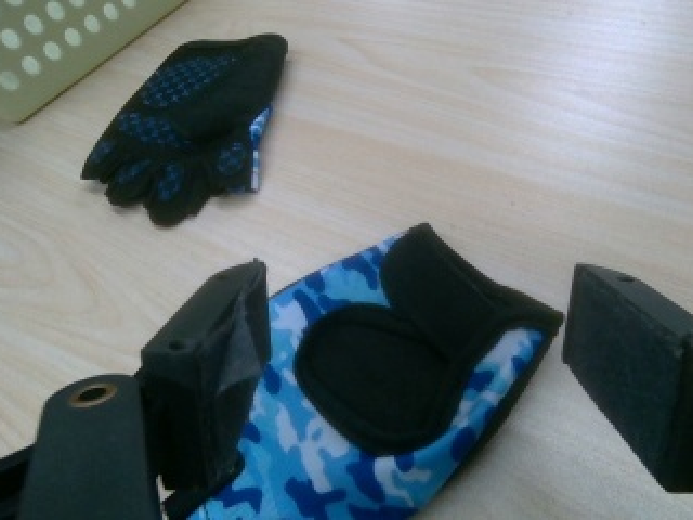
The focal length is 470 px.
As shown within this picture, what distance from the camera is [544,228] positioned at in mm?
168

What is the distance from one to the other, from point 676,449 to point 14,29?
32.8 centimetres

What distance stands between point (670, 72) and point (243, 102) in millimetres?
199

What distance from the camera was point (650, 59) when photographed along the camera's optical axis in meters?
0.205

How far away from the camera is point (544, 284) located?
15.6cm

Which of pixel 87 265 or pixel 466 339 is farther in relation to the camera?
pixel 87 265

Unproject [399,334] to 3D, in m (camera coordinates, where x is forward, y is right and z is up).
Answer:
(0.155, 0.018, -0.025)

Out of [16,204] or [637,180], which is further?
[16,204]

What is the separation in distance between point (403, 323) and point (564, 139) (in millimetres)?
107

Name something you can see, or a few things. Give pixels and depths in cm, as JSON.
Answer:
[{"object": "blue dotted palm", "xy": [189, 113], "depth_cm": 24.0}]

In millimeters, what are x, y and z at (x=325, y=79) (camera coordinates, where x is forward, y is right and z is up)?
(258, -11, 99)

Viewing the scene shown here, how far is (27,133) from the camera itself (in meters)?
0.303

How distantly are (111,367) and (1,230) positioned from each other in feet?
0.409

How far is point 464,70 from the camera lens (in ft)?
0.765

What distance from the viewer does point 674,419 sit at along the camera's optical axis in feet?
0.217

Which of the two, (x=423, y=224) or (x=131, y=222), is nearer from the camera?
(x=423, y=224)

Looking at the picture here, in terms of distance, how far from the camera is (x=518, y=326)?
0.452 ft

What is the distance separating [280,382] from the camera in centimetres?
15.6
